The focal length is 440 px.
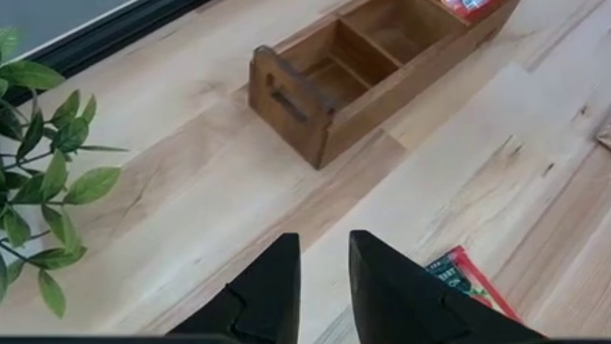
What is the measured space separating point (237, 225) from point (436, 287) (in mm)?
228

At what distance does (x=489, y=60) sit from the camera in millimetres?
399

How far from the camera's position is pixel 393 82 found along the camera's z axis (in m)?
0.308

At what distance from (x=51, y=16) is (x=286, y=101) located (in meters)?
1.481

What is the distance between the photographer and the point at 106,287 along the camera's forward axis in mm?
262

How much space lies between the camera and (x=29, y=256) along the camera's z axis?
0.212 meters

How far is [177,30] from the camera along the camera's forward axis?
37.5 cm

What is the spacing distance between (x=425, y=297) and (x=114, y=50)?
0.353 meters

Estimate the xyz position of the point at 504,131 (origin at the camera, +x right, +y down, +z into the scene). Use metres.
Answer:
(0.159, -0.033, 0.360)

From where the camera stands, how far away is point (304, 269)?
0.283 metres

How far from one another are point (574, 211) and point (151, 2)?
37.4cm

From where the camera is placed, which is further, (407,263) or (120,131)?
(120,131)

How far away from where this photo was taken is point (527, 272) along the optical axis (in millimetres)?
300

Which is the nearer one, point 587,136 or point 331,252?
point 331,252

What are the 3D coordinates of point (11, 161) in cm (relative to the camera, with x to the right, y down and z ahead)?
(-15.3, -0.6, 22.1)

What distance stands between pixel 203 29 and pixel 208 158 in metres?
0.132

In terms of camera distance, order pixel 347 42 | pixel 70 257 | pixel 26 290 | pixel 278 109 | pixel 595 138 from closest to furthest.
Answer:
pixel 70 257
pixel 26 290
pixel 278 109
pixel 347 42
pixel 595 138

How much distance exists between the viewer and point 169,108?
1.096 ft

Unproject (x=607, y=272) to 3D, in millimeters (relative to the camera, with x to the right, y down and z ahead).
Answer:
(206, 69, 306)

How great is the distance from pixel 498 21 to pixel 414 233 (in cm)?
21.4

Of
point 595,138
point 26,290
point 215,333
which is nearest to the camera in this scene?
point 215,333

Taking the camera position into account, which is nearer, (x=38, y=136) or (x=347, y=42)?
(x=38, y=136)

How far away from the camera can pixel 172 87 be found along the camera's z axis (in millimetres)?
344
